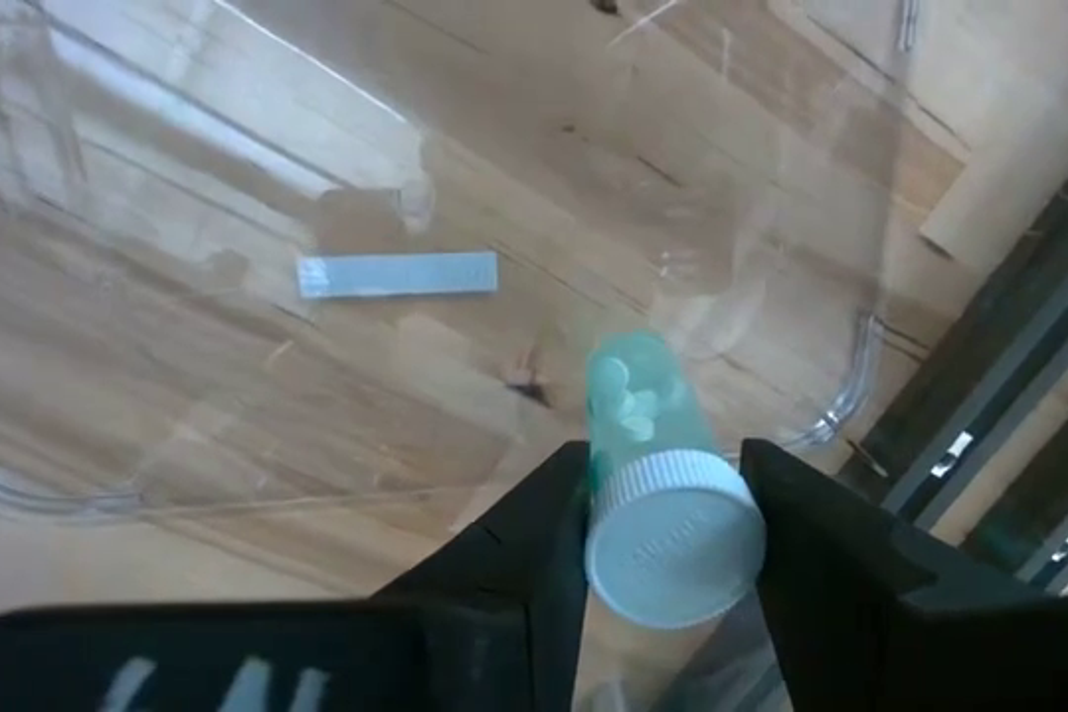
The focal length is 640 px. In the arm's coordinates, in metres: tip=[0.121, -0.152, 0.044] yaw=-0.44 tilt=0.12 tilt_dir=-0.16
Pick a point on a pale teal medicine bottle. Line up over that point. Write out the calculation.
Pale teal medicine bottle: pixel (637, 404)
Spot straight below the gripper: (676, 463)
Offset right in the image ≈ -0.006 m
Offset up in the image ≈ 0.009 m
Image right, in the arm's axes = (cos(yaw), sin(yaw)) = (cos(-0.44), sin(-0.44)) = (0.905, -0.426)
Image up, in the arm's axes = (-sin(yaw), cos(yaw)) = (0.426, 0.905)
Move = offset right · image right + offset up · image up = -0.006 · (0.905, -0.426) + 0.009 · (0.426, 0.905) = (-0.002, 0.011) m
Goal = tip + move = (0.121, -0.152) + (-0.002, 0.011) = (0.119, -0.141) m
Distance to move = √((-0.002)² + 0.011²) = 0.011 m
Lined up before moving (within 0.02 m)? 0.011 < 0.02, so yes
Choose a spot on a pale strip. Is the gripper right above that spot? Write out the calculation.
Pale strip: pixel (398, 275)
Spot straight below the gripper: (676, 463)
Offset right in the image ≈ -0.055 m
Offset up in the image ≈ 0.022 m
Image right, in the arm's axes = (cos(yaw), sin(yaw)) = (cos(-0.44), sin(-0.44)) = (0.905, -0.426)
Image up, in the arm's axes = (-sin(yaw), cos(yaw)) = (0.426, 0.905)
Move = offset right · image right + offset up · image up = -0.055 · (0.905, -0.426) + 0.022 · (0.426, 0.905) = (-0.040, 0.043) m
Goal = tip + move = (0.121, -0.152) + (-0.040, 0.043) = (0.081, -0.109) m
Distance to move = √((-0.040)² + 0.043²) = 0.059 m
Lined up (within 0.02 m)? 0.059 ≥ 0.02, so no
